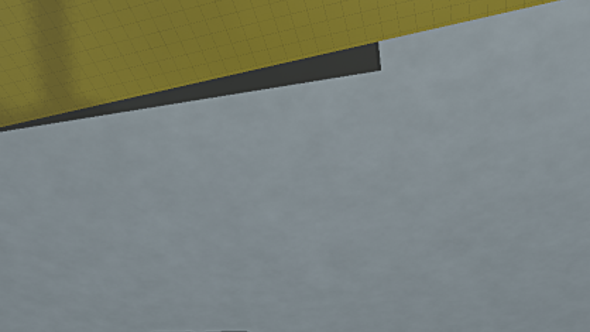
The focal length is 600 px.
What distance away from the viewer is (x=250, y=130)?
1.345 meters

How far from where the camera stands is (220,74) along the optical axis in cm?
32.3

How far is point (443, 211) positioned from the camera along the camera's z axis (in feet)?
5.114

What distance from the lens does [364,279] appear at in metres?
1.789

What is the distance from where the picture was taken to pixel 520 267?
174.7 cm

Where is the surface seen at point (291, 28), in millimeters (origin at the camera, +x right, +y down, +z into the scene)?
(-2, -69, 303)

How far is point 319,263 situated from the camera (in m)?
1.729

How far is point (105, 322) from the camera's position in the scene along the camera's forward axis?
78.08 inches

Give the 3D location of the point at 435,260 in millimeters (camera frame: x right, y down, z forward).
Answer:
(398, 269, 1720)

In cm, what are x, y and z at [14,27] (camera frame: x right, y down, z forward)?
(-14.4, -7.1, 29.9)

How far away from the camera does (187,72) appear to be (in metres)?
0.322

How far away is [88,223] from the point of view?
1588mm
